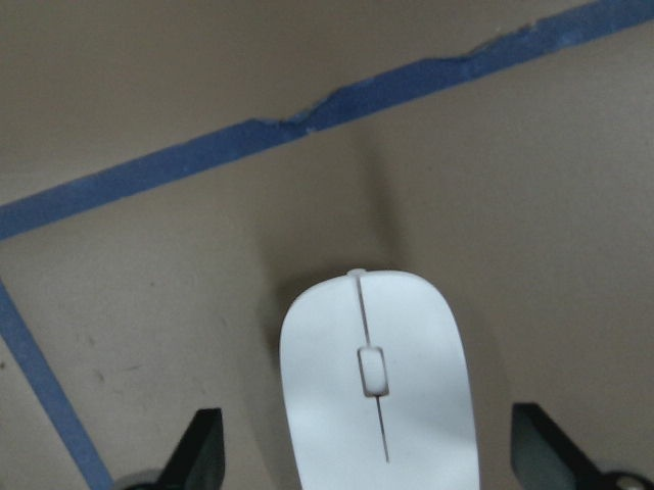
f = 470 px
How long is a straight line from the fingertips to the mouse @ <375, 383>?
24 millimeters
